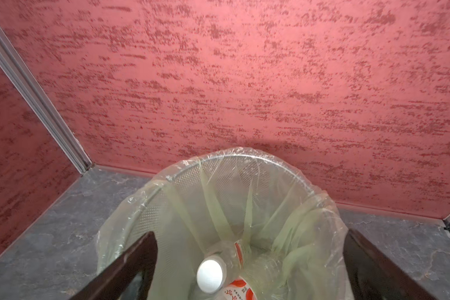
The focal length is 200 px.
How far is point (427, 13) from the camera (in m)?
0.30
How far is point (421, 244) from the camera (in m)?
0.49
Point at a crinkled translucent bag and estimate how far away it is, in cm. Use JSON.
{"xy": [232, 194], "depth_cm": 37.8}
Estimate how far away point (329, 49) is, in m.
0.35
